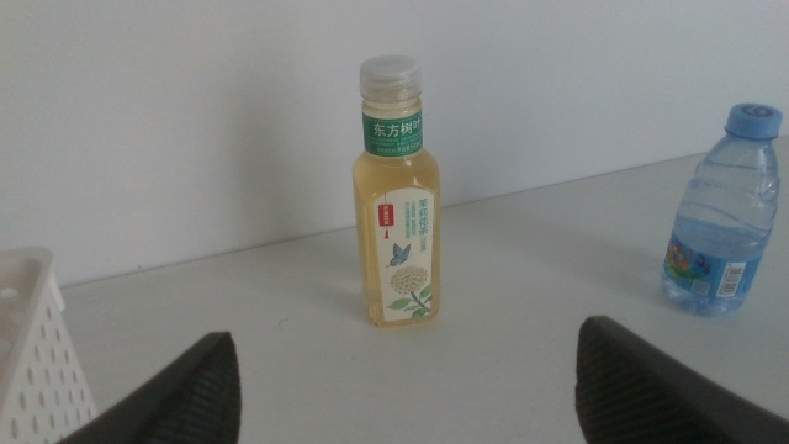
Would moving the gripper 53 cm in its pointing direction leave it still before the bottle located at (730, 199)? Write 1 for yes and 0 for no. 0
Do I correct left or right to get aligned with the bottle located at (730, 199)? right
